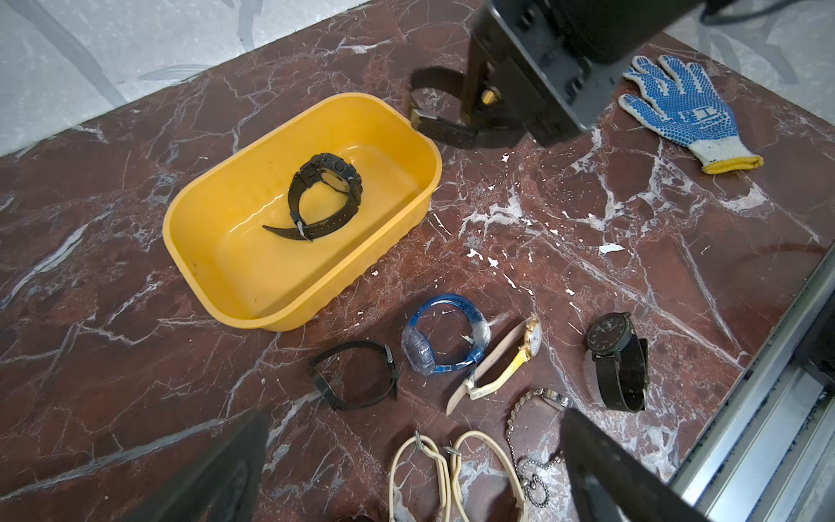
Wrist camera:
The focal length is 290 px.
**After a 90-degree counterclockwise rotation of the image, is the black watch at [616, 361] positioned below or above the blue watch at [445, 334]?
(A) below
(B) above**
(B)

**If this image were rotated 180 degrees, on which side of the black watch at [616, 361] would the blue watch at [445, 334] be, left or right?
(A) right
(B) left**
(A)

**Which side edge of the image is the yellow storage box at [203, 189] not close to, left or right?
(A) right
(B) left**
(A)

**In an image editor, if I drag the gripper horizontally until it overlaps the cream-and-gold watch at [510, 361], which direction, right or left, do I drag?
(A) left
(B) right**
(B)

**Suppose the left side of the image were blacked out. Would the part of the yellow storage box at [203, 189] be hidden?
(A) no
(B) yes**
(B)

